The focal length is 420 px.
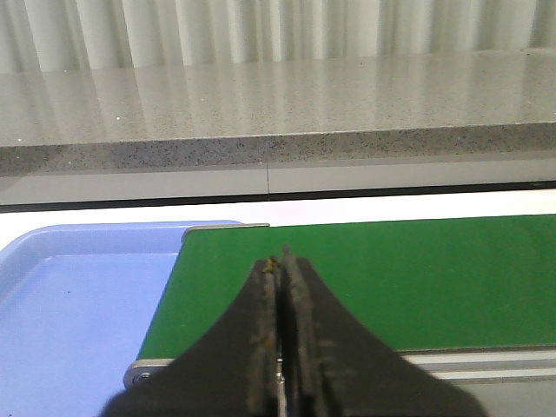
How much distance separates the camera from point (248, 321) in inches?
3.26

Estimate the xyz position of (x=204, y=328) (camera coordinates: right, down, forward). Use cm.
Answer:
(-4.7, 8.8, 27.0)

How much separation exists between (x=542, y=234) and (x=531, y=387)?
140 mm

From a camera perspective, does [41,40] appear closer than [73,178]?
No

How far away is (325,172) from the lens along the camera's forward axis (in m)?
0.568

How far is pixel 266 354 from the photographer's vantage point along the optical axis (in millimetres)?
71

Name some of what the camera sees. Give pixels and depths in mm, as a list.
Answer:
- blue tray (79,322): 378 mm
- belt (391,278): 306 mm

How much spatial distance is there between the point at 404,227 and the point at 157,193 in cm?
35.1

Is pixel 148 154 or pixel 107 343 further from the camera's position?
pixel 148 154

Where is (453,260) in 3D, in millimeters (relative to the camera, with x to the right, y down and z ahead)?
(131, 53, 322)

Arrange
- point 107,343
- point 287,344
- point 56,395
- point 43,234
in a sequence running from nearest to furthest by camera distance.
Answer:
point 287,344 < point 56,395 < point 107,343 < point 43,234

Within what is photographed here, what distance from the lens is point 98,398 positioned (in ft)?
1.010

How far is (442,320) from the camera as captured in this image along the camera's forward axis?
267 mm

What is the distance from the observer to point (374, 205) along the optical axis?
541 mm

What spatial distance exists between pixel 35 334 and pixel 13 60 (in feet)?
2.942

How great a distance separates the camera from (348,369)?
0.066 meters

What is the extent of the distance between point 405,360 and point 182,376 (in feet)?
0.116

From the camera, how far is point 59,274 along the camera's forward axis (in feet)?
1.457
